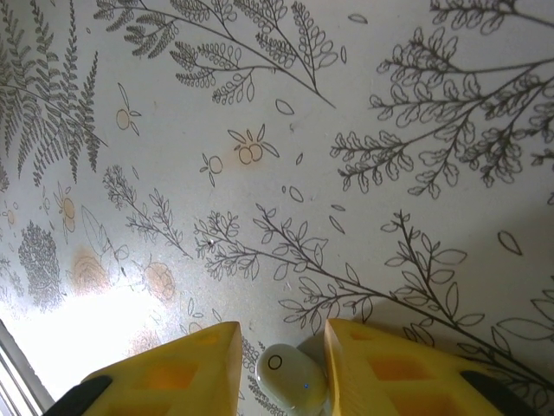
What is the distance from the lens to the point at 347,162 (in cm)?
8.4

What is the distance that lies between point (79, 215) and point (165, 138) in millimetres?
78

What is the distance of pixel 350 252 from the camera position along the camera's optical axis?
0.286ft

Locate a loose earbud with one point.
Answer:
[290, 381]

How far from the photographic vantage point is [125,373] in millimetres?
65

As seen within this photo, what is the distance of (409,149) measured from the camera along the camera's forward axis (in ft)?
0.247

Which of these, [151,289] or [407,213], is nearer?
[407,213]

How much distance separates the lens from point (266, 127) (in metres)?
0.096

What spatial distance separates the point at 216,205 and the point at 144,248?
4.6 centimetres

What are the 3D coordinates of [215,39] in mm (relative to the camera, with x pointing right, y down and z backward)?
(-19, -50, -101)

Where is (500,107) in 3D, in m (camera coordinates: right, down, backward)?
(0.043, -0.019, -0.065)

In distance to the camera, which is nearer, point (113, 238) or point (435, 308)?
point (435, 308)

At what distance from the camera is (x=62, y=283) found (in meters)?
0.187

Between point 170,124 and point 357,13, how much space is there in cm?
7.0

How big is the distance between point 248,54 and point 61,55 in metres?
0.109

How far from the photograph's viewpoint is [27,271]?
0.702 feet

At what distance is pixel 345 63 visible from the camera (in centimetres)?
8.0

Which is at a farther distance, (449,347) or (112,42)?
(112,42)
